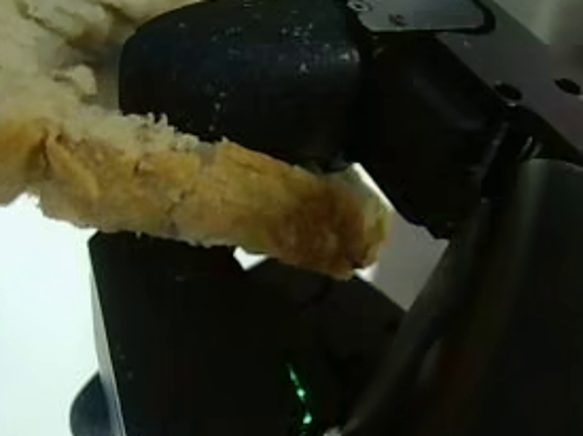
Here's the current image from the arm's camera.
The spot at pixel <1, 422> is how far from the camera? Use a full sentence. The z-distance from the camera to the spot at pixel <1, 422> is 35 centimeters.
Which of these is closer to the viewer: the spot at pixel <501, 134> or the spot at pixel <28, 430>? Use a full sentence. Weighing the spot at pixel <501, 134> against the spot at pixel <28, 430> for camera distance, the nearer is the spot at pixel <501, 134>.
I'm trying to tell which is farther from the camera, the spot at pixel <34, 434> or the spot at pixel <579, 405>. Use a full sentence. In terms of distance to the camera, between the spot at pixel <34, 434> and the spot at pixel <579, 405> the larger belongs to the spot at pixel <34, 434>.
